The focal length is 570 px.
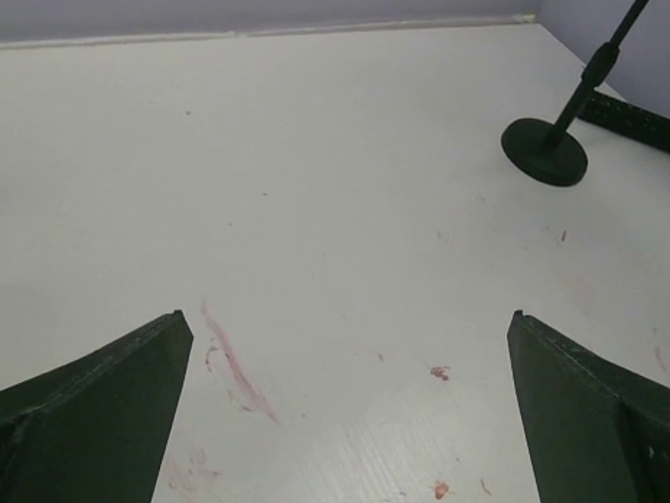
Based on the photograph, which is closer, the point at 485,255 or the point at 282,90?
the point at 485,255

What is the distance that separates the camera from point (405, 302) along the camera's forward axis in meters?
0.484

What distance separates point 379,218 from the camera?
0.543 meters

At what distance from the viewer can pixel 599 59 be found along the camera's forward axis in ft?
1.898

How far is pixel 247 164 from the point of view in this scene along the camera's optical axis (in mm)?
549

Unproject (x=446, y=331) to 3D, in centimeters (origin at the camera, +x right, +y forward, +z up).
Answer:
(9.5, 47.5, -6.8)

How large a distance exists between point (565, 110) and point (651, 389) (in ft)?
2.012

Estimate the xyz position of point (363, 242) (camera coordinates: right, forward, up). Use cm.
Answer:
(2.6, 51.8, 0.9)

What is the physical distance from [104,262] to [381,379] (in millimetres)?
230

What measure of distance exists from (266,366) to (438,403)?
13.4 centimetres

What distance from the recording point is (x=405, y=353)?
451 mm

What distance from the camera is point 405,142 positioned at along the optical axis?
24.77 inches

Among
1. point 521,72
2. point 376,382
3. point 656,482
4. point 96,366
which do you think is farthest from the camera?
point 521,72

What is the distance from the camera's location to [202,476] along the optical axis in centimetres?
35.9

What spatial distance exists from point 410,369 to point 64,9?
496 millimetres

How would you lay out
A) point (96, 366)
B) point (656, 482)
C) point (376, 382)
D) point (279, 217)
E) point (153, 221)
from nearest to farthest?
point (656, 482)
point (96, 366)
point (376, 382)
point (153, 221)
point (279, 217)

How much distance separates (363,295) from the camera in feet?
1.570

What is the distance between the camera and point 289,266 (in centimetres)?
48.1

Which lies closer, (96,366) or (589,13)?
(96,366)

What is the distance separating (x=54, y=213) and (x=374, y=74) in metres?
0.412

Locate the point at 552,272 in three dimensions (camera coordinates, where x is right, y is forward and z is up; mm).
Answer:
(217, 551, -21)

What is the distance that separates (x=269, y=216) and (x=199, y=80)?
20.1cm

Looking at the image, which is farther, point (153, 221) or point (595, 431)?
point (153, 221)
